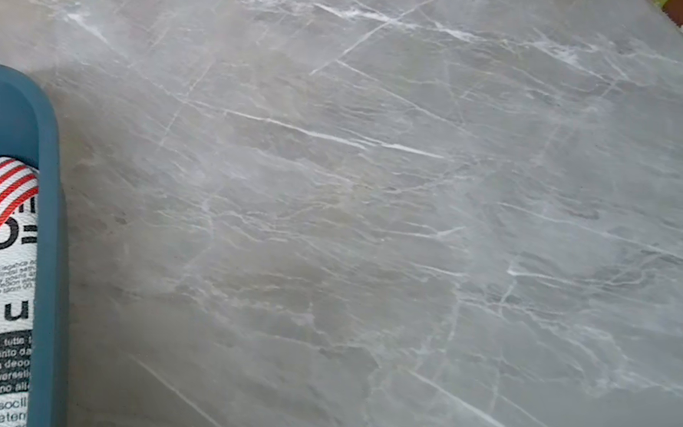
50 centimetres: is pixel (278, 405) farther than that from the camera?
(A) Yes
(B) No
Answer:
B
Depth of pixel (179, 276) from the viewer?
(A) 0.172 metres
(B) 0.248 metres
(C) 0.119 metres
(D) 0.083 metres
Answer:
B
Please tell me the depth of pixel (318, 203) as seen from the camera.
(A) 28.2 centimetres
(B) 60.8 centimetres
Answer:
A
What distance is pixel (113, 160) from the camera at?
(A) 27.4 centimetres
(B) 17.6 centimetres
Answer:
A
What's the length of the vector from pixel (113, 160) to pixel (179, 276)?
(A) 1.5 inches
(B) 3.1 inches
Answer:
B
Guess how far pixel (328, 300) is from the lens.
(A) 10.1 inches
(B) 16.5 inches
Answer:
A
